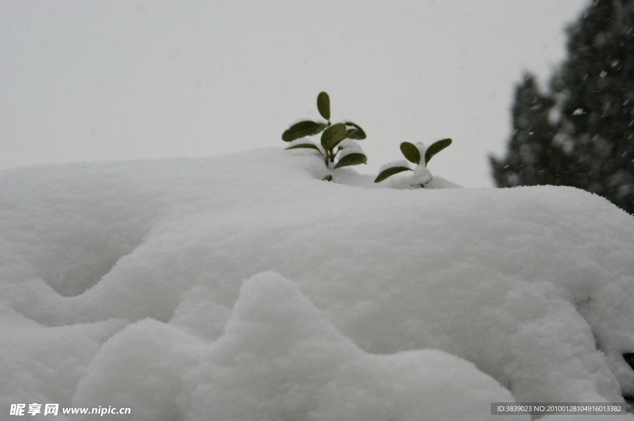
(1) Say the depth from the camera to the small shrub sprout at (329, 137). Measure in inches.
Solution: 14.8 inches, roughly.
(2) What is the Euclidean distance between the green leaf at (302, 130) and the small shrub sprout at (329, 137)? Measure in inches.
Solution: Close to 1.2 inches.
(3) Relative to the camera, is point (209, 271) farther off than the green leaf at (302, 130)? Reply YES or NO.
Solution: NO
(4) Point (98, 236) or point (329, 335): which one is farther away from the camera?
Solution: Point (98, 236) is farther.
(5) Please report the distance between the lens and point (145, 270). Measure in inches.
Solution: Its depth is about 9.6 inches.
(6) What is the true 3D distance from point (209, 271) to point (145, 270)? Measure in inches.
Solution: ~1.2 inches
